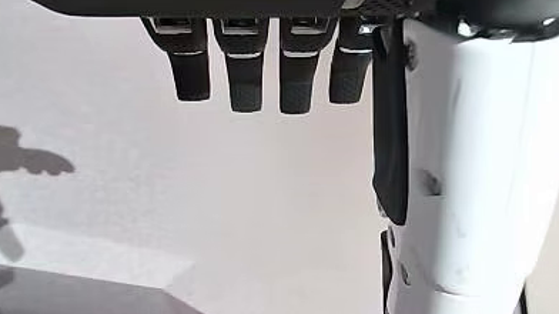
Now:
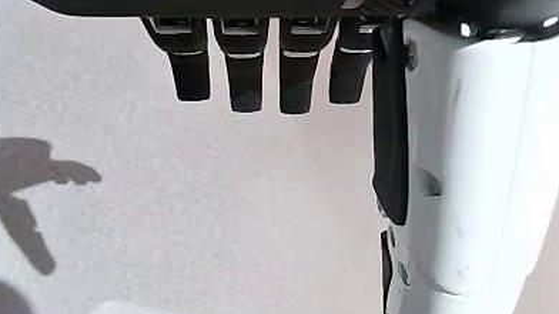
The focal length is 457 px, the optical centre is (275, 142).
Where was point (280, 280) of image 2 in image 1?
[205, 201]
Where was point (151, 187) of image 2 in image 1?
[55, 108]
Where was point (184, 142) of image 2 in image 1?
[91, 60]
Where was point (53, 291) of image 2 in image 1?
out of view
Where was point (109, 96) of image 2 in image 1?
out of view
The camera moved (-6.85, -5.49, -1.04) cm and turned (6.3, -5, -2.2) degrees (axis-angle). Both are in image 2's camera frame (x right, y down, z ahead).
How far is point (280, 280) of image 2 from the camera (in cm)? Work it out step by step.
Same point in image 1: (205, 201)
Lens distortion: small
Corrected for the turn = (205, 201) rotated by (-6.3, 5, 2.2) degrees = (241, 250)
Shift in x = 241 − 280 = -39 px
Pixels from centre = 241 − 275 = -34 px
Depth = (focal length × move right − pixels from centre × move ahead) ÷ shift = (457 × (-6.85) − (-34) × (-1.04)) ÷ (-39) = (-3130.45 − 35.36) ÷ (-39) = -3165.81 ÷ (-39) = 81.2 cm
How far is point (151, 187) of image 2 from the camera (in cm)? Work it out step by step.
Same point in image 1: (55, 108)
Lens distortion: small
Corrected for the turn = (55, 108) rotated by (-6.3, 5, 2.2) degrees = (103, 151)
Shift in x = 103 − 151 = -48 px
Pixels from centre = 103 − 275 = -172 px
Depth = (focal length × move right − pixels from centre × move ahead) ÷ shift = (457 × (-6.85) − (-172) × (-1.04)) ÷ (-48) = (-3130.45 − 178.88) ÷ (-48) = -3309.33 ÷ (-48) = 68.9 cm
